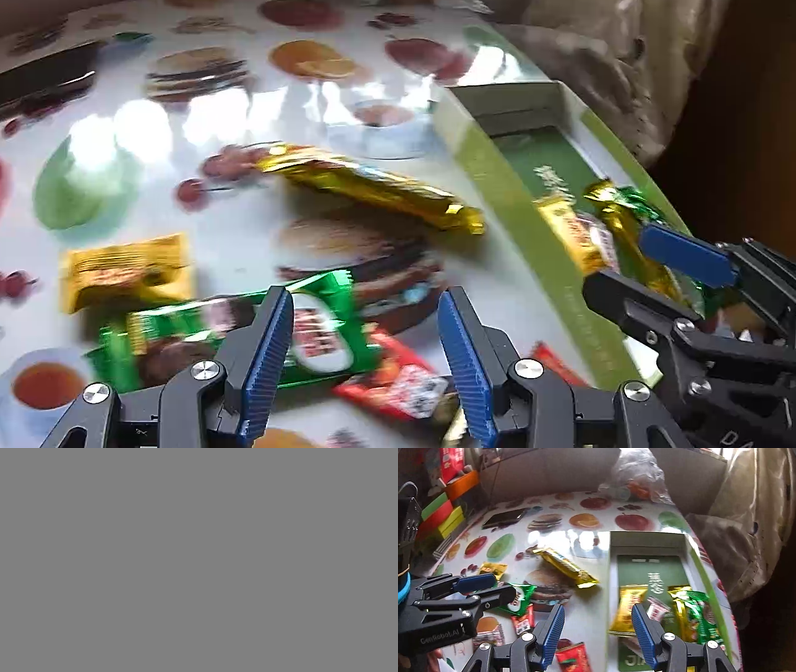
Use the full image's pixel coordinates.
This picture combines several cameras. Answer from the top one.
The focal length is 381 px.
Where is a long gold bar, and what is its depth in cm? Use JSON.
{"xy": [370, 187], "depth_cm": 21.8}
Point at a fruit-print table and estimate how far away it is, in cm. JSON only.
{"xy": [130, 132], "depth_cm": 23.7}
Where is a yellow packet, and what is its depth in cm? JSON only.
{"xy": [126, 271], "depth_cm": 15.9}
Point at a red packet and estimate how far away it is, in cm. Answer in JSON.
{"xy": [401, 382], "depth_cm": 15.6}
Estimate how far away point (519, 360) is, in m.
0.08
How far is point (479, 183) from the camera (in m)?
0.25
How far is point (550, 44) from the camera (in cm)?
56.8
